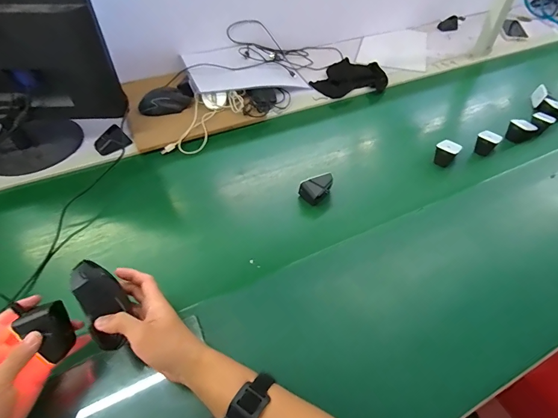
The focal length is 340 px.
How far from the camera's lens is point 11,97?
27.80 inches

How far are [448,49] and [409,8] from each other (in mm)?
191

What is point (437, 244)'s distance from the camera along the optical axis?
2.093 feet

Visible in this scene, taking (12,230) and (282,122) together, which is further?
(282,122)

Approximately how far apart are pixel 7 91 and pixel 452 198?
0.907 metres

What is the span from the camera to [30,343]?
39.6cm

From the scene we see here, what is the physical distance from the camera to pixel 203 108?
0.828 meters

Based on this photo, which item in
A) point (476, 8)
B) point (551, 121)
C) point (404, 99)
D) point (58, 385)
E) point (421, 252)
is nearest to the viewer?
point (58, 385)

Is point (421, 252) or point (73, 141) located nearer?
point (421, 252)

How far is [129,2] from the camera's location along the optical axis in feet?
2.672

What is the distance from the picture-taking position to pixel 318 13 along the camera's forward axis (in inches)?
38.73

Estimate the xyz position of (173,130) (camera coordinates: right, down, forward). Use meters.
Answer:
(-0.235, -0.177, 0.786)

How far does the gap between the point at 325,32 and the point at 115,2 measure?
1.880 feet

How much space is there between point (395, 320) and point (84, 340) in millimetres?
513

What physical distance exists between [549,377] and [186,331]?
2.317ft

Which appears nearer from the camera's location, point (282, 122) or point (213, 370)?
point (213, 370)

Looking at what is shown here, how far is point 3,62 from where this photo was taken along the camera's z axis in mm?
641

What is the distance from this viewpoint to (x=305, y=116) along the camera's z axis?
849mm

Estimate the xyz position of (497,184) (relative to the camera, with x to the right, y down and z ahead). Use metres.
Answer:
(0.468, -0.053, 0.682)

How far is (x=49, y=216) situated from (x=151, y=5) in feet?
1.784

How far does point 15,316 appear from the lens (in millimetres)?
425

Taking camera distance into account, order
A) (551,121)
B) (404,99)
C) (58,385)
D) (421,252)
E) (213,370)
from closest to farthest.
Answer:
(213,370) → (58,385) → (421,252) → (551,121) → (404,99)

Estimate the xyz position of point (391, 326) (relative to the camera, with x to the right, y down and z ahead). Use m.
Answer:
(0.220, 0.227, 0.635)
